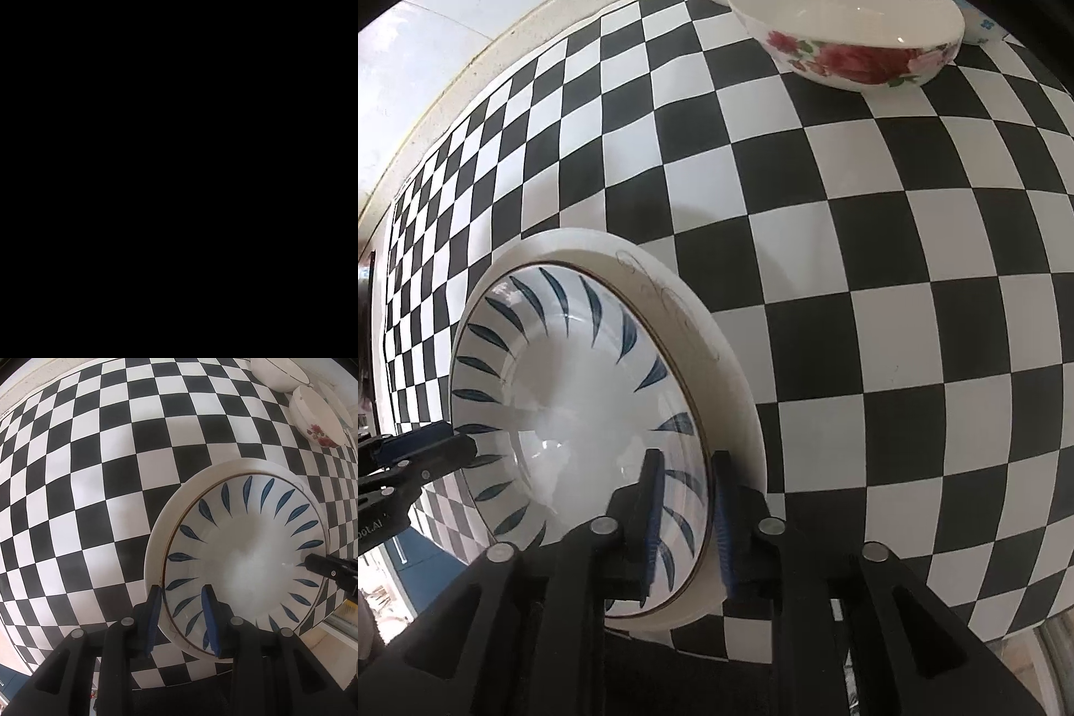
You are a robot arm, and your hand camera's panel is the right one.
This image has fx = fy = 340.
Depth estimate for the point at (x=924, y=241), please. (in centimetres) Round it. 12 centimetres
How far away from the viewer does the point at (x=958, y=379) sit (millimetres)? 121 millimetres
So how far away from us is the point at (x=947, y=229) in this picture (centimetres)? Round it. 12 centimetres
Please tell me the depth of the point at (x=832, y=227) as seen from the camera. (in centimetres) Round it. 14 centimetres
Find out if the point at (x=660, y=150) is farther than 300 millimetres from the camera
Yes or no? No
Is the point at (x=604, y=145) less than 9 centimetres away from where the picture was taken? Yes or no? No
